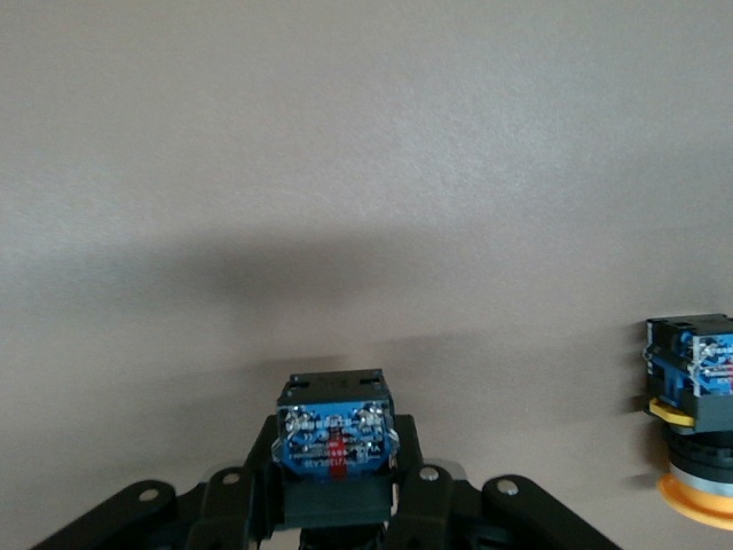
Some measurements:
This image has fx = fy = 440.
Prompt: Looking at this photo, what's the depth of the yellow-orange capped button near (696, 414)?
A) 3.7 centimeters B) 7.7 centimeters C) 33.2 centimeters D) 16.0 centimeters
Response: D) 16.0 centimeters

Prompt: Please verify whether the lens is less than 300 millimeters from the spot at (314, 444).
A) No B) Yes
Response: B) Yes

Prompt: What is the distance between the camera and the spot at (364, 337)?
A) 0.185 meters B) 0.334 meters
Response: A) 0.185 meters

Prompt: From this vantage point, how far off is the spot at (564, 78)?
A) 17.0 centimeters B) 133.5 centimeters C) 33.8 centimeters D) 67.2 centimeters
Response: A) 17.0 centimeters

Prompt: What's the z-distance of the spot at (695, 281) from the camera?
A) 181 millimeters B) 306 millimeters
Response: A) 181 millimeters

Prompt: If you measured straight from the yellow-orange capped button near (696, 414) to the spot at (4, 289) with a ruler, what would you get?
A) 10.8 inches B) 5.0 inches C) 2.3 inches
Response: A) 10.8 inches

